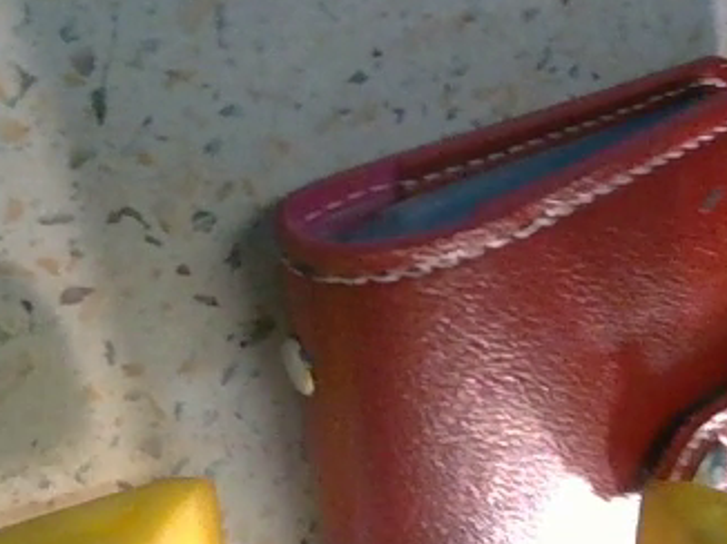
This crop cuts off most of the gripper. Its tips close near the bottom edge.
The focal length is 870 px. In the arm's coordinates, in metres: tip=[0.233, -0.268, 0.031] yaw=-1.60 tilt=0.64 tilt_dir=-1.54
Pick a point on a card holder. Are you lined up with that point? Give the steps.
Card holder: pixel (525, 386)
Going straight down, the gripper lands at: (415, 516)
Offset right in the picture ≈ 0.014 m
Offset up in the picture ≈ 0.012 m
Picture right, in the arm's axes = (cos(yaw), sin(yaw)) = (cos(-1.60), sin(-1.60)) = (-0.029, -1.000)
Picture up, in the arm's axes = (-sin(yaw), cos(yaw)) = (1.000, -0.029)
Move = offset right * picture right + offset up * picture up = 0.014 * (-0.029, -1.000) + 0.012 * (1.000, -0.029) = (0.012, -0.014) m
Target = tip + move = (0.233, -0.268) + (0.012, -0.014) = (0.245, -0.282) m
Distance to move = sqrt(0.012^2 + (-0.014)^2) = 0.018 m
Lined up (within 0.02 m)? 0.018 < 0.02, so yes
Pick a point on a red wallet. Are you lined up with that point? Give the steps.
Red wallet: pixel (547, 319)
Going straight down, the gripper lands at: (415, 516)
Offset right in the picture ≈ 0.016 m
Offset up in the picture ≈ 0.020 m
Picture right, in the arm's axes = (cos(yaw), sin(yaw)) = (cos(-1.60), sin(-1.60)) = (-0.029, -1.000)
Picture up, in the arm's axes = (-sin(yaw), cos(yaw)) = (1.000, -0.029)
Move = offset right * picture right + offset up * picture up = 0.016 * (-0.029, -1.000) + 0.020 * (1.000, -0.029) = (0.020, -0.017) m
Target = tip + move = (0.233, -0.268) + (0.020, -0.017) = (0.253, -0.285) m
Distance to move = sqrt(0.020^2 + (-0.017)^2) = 0.026 m
Lined up (within 0.02 m)? 0.026 >= 0.02, so no
